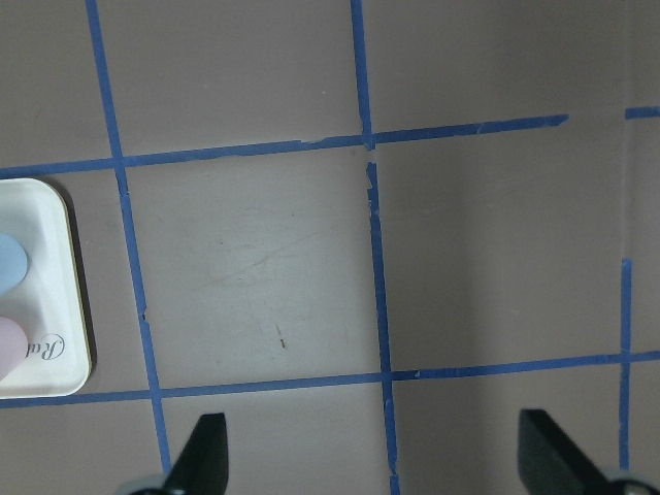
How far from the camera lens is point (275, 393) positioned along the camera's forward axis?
0.495 meters

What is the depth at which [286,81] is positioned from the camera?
44.1 cm

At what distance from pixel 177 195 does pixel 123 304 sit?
12.6 cm

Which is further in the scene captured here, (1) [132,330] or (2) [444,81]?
(1) [132,330]

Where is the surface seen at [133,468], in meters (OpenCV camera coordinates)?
(-0.215, 0.237, 0.515)

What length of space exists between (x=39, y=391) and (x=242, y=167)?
319mm

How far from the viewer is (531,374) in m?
0.485

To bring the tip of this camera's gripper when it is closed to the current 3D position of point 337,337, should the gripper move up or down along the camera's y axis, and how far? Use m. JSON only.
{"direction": "down", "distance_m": 0.032}

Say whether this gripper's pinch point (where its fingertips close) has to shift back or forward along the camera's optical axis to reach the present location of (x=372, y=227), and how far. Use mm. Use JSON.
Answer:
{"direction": "forward", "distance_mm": 303}

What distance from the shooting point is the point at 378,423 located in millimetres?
498

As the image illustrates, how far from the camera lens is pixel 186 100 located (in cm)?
44.6

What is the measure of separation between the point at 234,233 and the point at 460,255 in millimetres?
221

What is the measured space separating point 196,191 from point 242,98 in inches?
3.87

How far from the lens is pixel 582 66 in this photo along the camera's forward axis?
1.418ft

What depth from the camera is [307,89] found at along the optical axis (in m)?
0.442

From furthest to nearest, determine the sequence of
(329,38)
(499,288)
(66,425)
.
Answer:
(66,425)
(499,288)
(329,38)

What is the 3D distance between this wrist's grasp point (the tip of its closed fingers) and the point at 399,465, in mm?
390

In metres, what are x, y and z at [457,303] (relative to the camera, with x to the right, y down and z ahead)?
(0.123, 0.054, 0.474)

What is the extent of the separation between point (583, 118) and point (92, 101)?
45.7 centimetres

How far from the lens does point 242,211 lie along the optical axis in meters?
0.463

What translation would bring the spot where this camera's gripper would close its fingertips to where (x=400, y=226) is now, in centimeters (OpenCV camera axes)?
(5.3, -8.0, 30.2)

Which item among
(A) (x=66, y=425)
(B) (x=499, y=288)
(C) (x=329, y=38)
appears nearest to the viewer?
(C) (x=329, y=38)

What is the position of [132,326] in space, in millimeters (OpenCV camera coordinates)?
(-204, 78, 487)

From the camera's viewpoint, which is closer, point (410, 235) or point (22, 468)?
point (410, 235)

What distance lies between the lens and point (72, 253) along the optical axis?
467 mm

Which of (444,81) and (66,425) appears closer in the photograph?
(444,81)

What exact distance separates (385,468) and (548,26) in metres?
0.461
